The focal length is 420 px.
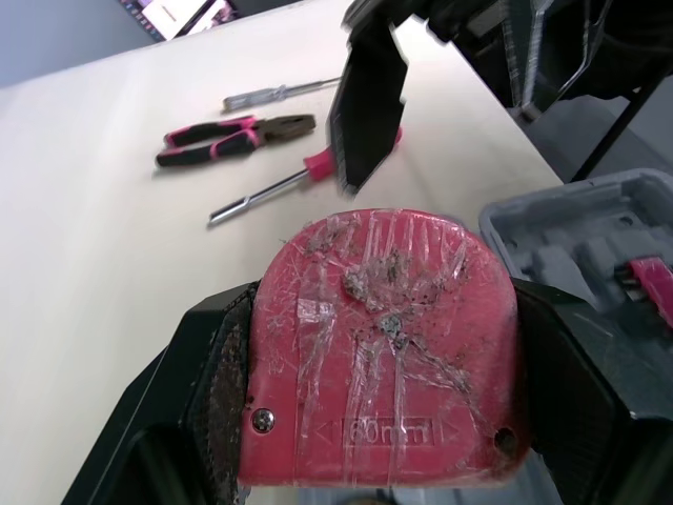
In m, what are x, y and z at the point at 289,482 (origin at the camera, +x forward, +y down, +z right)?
(0.073, 0.041, -0.010)

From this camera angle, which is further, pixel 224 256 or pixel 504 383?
pixel 224 256

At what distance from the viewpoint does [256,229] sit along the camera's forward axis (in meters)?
0.310

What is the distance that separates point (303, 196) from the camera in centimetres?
32.3

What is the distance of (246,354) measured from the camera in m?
0.084

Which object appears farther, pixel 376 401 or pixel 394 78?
pixel 394 78

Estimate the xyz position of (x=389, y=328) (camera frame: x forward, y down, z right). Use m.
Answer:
(0.083, 0.015, 0.009)

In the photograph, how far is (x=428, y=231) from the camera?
9.0cm

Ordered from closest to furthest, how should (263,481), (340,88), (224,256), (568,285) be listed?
1. (263,481)
2. (340,88)
3. (568,285)
4. (224,256)

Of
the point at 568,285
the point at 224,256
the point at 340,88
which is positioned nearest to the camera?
the point at 340,88

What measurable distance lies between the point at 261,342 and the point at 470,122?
31.3cm

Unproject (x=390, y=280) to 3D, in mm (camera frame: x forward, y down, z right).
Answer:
(86, 6, 10)

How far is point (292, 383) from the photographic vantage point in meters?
0.080

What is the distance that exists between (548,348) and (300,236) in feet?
0.179

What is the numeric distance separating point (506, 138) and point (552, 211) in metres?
0.092

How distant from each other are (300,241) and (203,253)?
0.232 metres

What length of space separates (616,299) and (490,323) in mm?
174

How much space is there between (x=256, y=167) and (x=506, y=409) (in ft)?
1.042

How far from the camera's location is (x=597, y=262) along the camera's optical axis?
228 mm

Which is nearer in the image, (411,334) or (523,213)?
(411,334)

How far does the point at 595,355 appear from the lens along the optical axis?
63 millimetres

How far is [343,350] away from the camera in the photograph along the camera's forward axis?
8.1 cm

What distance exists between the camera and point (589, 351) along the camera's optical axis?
0.064 metres
